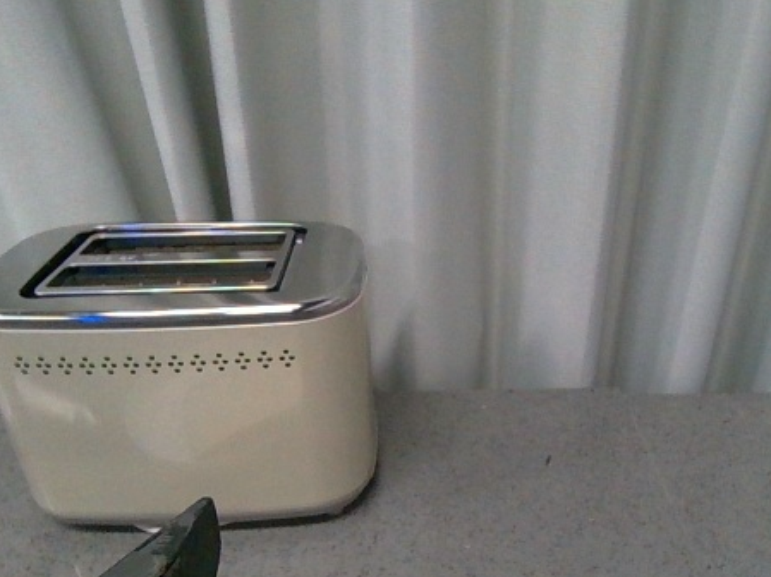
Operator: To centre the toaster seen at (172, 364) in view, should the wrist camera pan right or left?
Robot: Left
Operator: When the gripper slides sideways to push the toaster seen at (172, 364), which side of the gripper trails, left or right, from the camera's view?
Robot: Right
